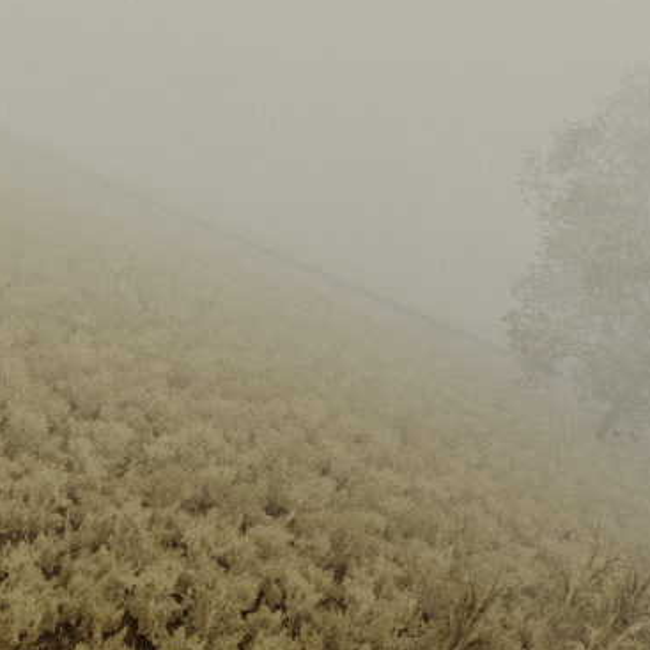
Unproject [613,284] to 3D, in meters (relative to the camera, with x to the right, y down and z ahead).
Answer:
(10.07, -1.38, 19.38)

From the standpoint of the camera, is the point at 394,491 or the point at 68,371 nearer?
the point at 68,371

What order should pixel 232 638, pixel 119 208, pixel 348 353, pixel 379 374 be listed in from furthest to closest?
pixel 119 208, pixel 348 353, pixel 379 374, pixel 232 638

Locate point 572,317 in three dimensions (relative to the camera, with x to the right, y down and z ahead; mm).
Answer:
(13107, -319, 29347)

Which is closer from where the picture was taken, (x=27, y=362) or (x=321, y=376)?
(x=27, y=362)

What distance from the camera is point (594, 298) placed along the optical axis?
20753 mm

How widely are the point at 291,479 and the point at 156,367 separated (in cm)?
367

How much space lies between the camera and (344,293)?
112 feet

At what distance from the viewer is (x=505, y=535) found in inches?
397

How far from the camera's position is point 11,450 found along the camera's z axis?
288 inches

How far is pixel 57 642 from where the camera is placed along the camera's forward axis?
16.4ft

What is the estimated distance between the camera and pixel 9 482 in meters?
6.29

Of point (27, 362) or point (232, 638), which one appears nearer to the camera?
point (232, 638)

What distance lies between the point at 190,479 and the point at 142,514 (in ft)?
4.28

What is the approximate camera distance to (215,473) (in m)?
7.84

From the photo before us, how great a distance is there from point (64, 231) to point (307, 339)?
8742 mm

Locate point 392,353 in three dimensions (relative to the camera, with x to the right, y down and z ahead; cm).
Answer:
(273, 118, 2251)

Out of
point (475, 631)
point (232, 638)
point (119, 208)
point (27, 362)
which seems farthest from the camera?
point (119, 208)

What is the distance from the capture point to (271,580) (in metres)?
6.58
